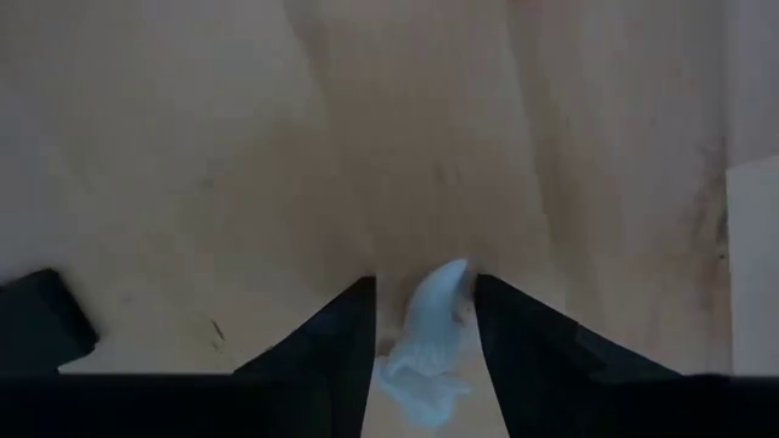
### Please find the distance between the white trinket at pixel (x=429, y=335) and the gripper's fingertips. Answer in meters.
Roughly 0.012 m.

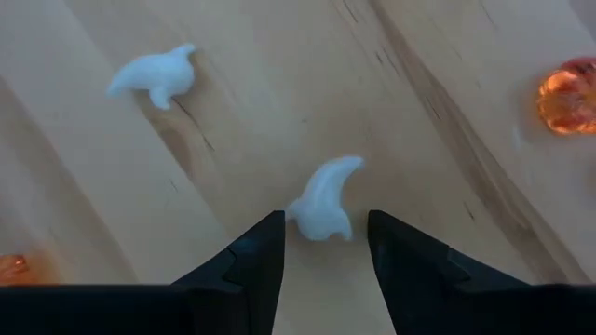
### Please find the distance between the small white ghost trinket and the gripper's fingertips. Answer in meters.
Roughly 0.013 m.

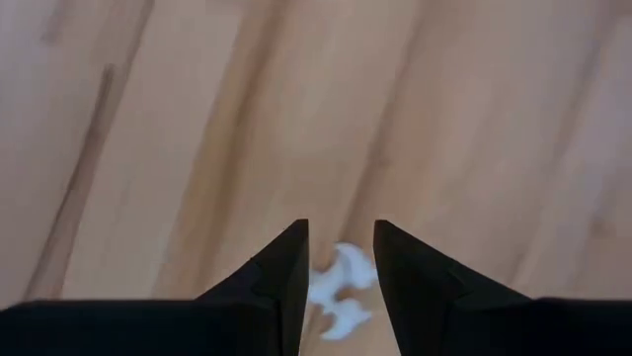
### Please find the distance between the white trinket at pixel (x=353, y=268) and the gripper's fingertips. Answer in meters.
Roughly 0.093 m.

